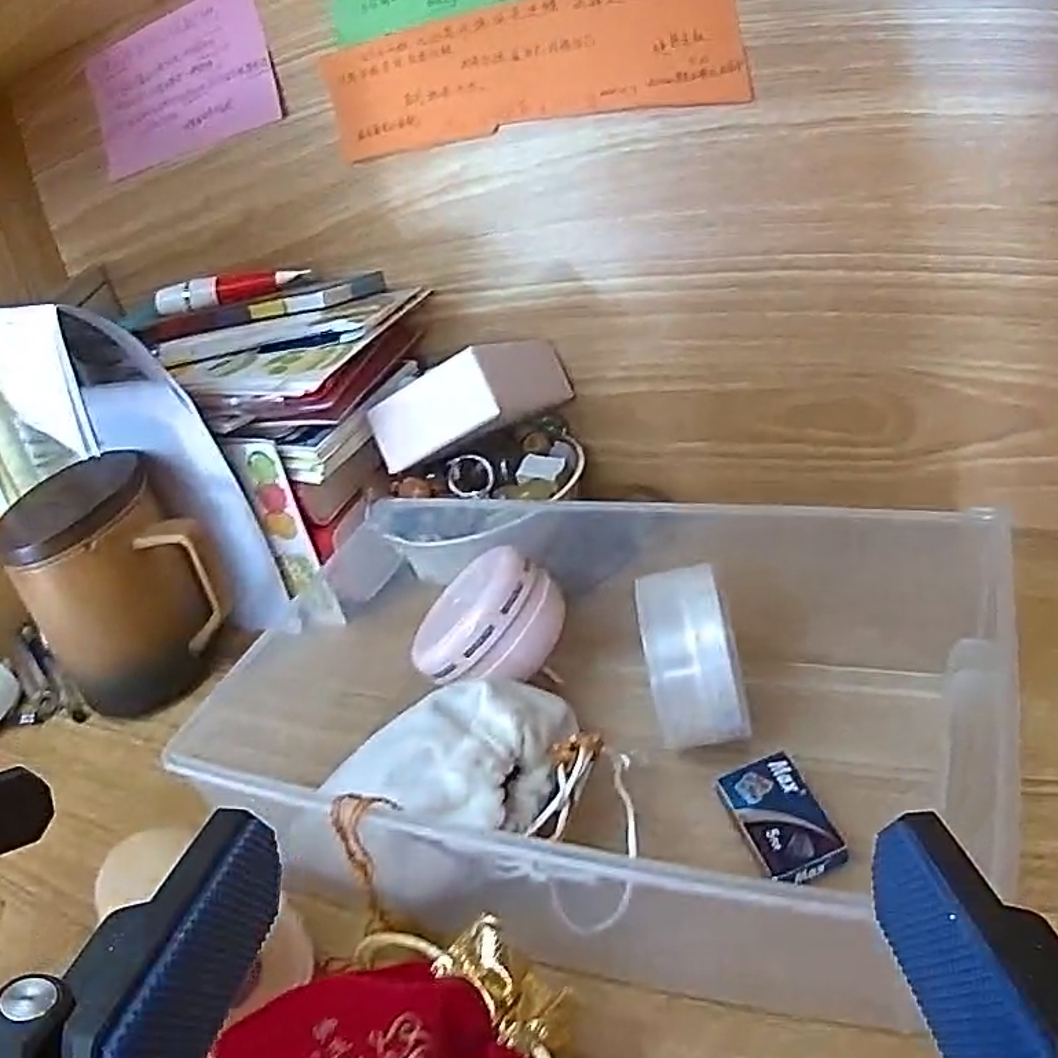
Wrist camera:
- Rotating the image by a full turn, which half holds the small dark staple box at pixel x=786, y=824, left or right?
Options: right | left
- right
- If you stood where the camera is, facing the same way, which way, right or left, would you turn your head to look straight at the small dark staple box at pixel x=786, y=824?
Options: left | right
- right
